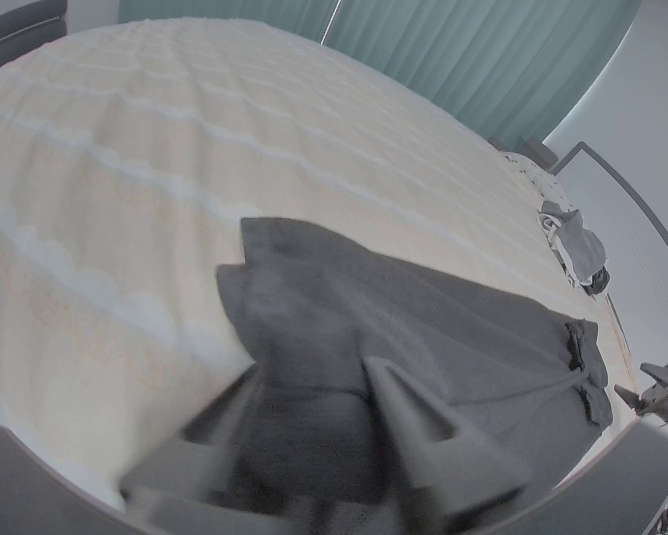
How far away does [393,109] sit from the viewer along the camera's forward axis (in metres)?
0.442

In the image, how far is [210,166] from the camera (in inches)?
5.46

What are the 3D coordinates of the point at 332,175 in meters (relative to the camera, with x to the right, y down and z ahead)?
(-0.001, -0.080, 0.193)

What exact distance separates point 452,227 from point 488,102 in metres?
1.672

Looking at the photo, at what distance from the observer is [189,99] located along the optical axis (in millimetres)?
162

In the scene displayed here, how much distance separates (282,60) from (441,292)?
50.9cm

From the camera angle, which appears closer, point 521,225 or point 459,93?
point 521,225

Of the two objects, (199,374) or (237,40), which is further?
(237,40)

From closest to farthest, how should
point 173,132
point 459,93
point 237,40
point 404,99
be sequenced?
point 173,132, point 237,40, point 404,99, point 459,93

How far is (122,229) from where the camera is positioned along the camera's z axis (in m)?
0.092

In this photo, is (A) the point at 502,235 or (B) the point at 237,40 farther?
(B) the point at 237,40

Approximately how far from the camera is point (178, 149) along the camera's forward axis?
13.2 centimetres

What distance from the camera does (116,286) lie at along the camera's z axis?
80mm

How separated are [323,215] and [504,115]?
1919mm

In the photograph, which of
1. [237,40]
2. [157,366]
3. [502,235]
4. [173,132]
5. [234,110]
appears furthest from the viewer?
[237,40]

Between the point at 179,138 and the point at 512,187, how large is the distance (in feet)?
2.816

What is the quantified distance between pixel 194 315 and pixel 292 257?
2.43 inches

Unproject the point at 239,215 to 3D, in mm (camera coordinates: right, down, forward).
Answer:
(-58, -31, 132)

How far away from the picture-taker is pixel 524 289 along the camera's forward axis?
257mm

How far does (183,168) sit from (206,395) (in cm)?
13.7

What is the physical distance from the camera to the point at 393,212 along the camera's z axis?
205mm

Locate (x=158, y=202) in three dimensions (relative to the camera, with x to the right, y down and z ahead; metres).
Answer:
(-0.102, -0.036, 0.109)

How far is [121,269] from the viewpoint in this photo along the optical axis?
0.085 metres
